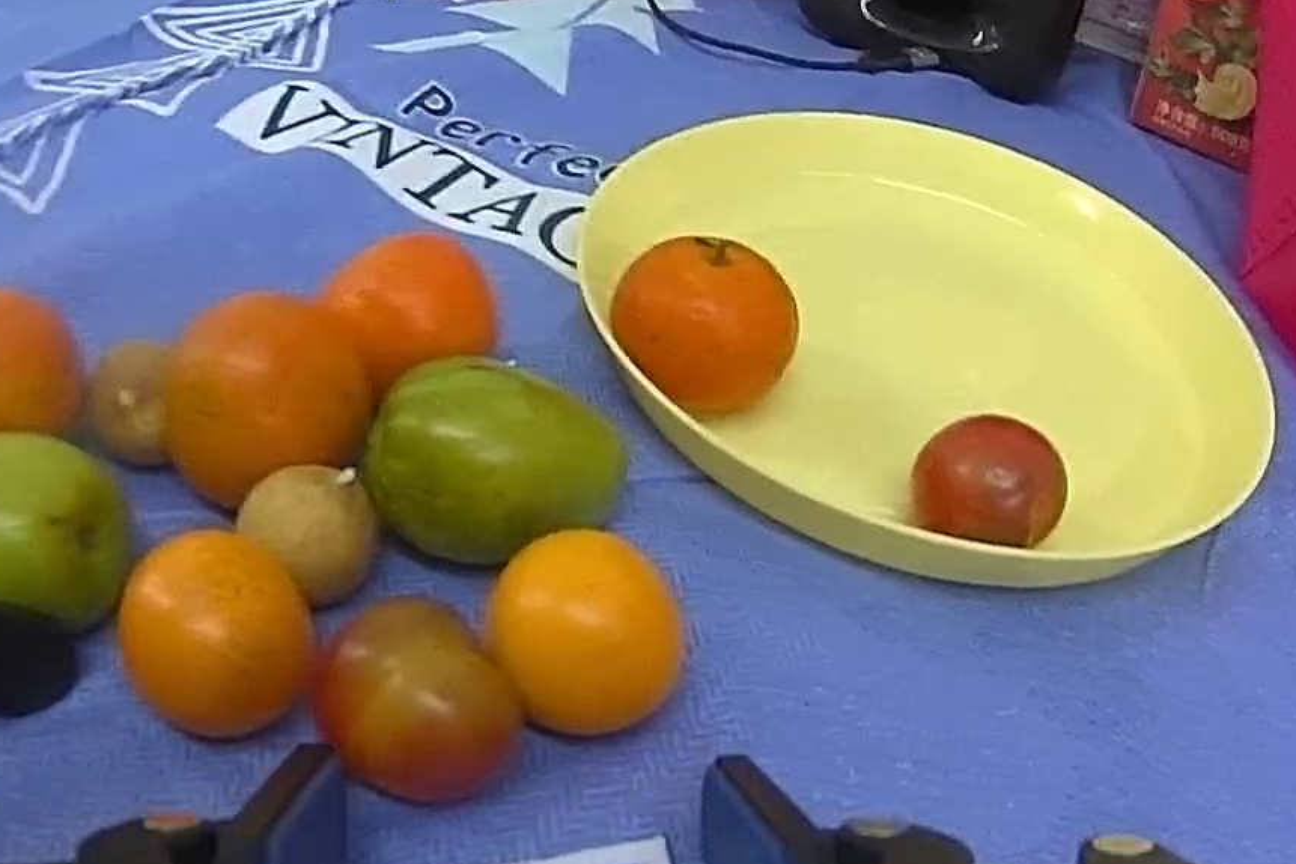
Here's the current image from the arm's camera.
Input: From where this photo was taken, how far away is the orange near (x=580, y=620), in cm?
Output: 17 centimeters.
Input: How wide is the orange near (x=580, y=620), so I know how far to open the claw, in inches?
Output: 1 inch.
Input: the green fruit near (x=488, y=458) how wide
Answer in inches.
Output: 2 inches.
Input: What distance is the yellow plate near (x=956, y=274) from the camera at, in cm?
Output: 30 centimeters.
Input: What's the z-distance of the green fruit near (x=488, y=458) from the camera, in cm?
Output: 20 centimeters.
